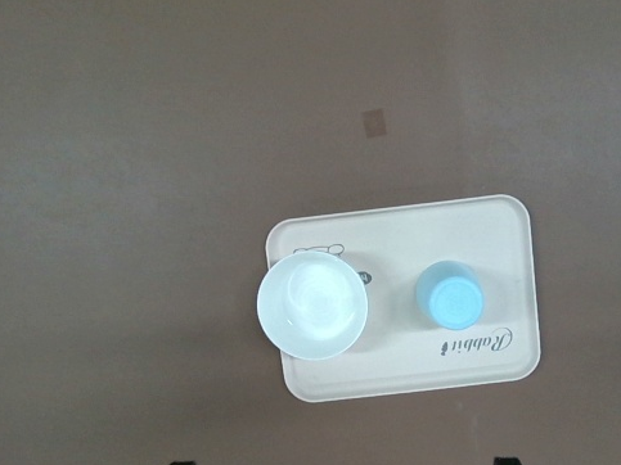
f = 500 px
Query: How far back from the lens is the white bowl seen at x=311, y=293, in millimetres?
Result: 573 millimetres
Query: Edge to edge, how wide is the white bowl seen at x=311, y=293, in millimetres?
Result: 118 millimetres
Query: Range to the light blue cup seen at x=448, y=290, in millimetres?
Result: 503 millimetres
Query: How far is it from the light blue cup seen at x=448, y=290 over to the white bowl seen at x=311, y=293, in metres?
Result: 0.163 metres
